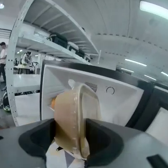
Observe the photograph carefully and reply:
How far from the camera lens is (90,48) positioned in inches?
58.85

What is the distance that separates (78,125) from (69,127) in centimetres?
1.4

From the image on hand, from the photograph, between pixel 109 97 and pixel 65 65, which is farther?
pixel 109 97

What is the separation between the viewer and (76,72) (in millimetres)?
204

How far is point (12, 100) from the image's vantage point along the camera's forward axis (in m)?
0.289

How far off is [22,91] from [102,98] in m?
0.600

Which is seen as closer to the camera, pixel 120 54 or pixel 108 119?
pixel 108 119

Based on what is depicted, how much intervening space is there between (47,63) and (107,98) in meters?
0.373

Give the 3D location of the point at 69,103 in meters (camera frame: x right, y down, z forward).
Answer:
(-0.019, 0.025, 0.078)

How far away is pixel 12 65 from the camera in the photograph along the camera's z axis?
0.263 meters

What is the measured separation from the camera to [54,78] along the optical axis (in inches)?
13.33

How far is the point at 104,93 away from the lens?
37.6 cm

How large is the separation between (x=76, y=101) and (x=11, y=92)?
55.9cm

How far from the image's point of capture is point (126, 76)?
16.0cm

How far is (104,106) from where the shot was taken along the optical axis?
1.226ft

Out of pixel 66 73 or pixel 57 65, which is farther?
pixel 66 73

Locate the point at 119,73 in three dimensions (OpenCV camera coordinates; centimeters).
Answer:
(9.5, -2.8, 16.5)
